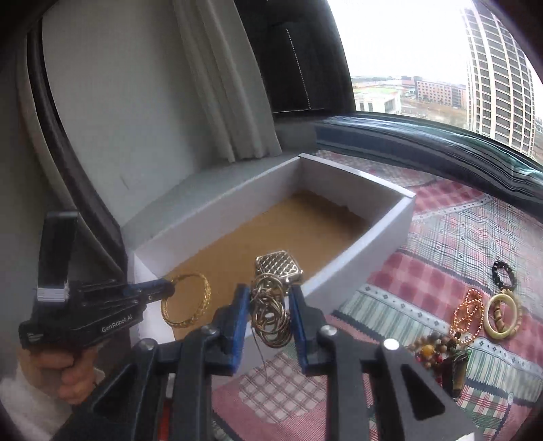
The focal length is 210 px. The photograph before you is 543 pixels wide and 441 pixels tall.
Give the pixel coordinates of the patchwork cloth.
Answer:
(457, 237)

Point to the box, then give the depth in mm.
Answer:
[373, 244], 253 mm

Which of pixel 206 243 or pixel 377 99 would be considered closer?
pixel 206 243

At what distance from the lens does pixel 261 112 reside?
719 mm

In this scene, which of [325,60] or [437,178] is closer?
[437,178]

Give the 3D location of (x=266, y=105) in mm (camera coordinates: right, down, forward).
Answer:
(-6, -495, 693)

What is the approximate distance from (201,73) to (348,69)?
0.583m

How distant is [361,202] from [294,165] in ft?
0.637

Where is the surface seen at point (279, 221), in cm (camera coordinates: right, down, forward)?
(2.7, -3.1, 47.9)

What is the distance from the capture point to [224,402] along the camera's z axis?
215 millimetres

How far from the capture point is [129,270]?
34.7 cm

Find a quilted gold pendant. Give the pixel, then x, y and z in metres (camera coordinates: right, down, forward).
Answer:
[277,267], at (0.006, 0.023, 0.141)

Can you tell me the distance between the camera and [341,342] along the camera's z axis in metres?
0.071

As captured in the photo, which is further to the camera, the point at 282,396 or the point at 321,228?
the point at 321,228

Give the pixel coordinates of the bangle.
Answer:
[186,301]

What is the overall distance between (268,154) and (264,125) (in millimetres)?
134

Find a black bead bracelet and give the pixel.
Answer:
[503,273]

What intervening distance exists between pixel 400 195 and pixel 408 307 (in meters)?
0.182

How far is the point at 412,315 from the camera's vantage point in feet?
0.778

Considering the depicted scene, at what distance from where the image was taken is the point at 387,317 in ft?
0.828

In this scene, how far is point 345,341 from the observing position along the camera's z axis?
7.1 centimetres

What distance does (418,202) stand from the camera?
15.78 inches

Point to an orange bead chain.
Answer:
(469, 311)
